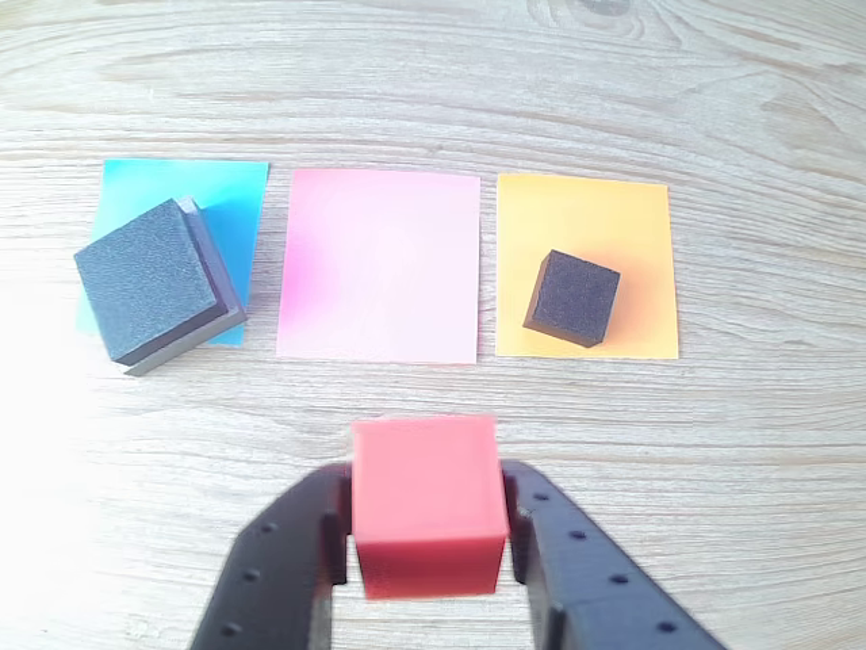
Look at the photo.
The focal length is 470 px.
On the horizontal interval spanning the centers of the small black block at 575,290 and the pink paper square, which end, left or right, is the small black block at 575,290 at?
a) right
b) left
=> a
If the small black block at 575,290 and the pink paper square swapped places, on which side of the small black block at 575,290 would the pink paper square then be in the image, left or right?
a) left
b) right
=> b
